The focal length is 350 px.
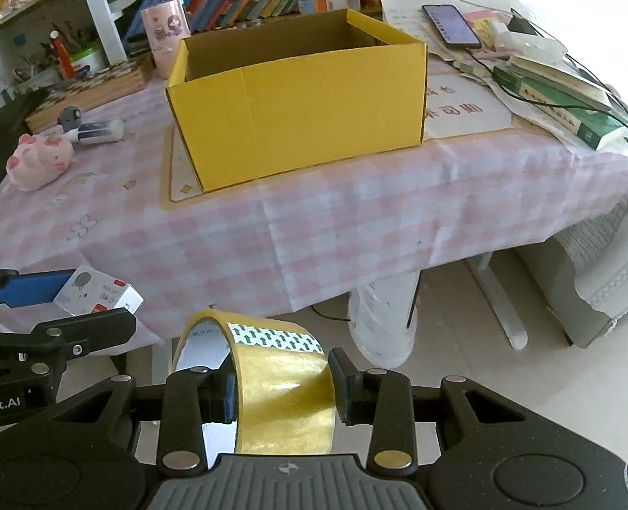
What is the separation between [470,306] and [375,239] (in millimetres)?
822

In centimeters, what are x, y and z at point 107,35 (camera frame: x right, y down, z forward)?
(-45.1, -50.7, 60.3)

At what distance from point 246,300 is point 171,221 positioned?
0.15m

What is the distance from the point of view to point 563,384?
872mm

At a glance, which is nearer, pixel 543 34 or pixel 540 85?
pixel 540 85

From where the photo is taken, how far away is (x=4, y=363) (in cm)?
8.5

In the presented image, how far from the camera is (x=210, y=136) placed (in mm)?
302

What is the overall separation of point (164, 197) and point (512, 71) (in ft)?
1.74

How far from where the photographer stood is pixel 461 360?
0.97 m

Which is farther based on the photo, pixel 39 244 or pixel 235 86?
pixel 39 244

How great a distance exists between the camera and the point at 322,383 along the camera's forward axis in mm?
116

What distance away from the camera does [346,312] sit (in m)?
1.12

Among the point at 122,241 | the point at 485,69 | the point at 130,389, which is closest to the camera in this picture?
the point at 130,389

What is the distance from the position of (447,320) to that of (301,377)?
1.05 metres

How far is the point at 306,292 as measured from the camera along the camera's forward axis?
0.45 m

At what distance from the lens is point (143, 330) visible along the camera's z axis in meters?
0.44

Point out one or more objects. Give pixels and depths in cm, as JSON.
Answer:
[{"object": "phone", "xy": [451, 24], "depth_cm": 55.9}, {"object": "open yellow cardboard box", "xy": [299, 109], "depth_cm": 30.5}, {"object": "small dark-and-white bottle", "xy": [99, 133], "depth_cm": 43.9}, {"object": "pink pig toy", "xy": [39, 159], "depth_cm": 37.9}]

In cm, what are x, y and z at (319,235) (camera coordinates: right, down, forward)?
(0.6, -2.0, 38.3)
